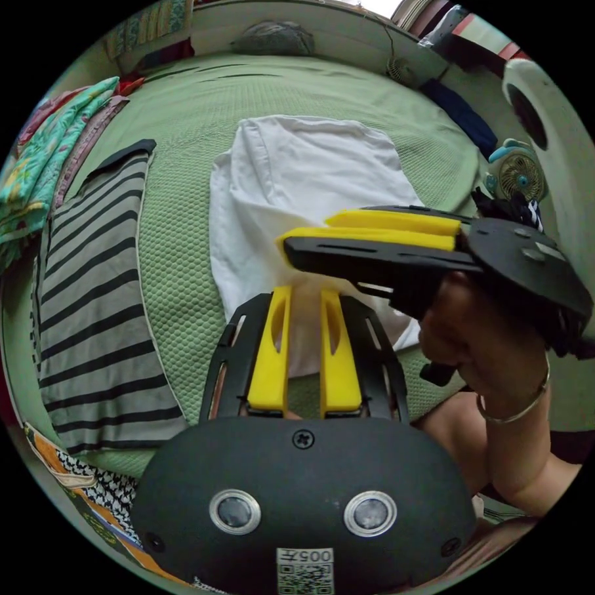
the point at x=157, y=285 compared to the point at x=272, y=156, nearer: the point at x=157, y=285
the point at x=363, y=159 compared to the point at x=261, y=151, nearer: the point at x=261, y=151
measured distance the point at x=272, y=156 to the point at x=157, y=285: 0.21 meters
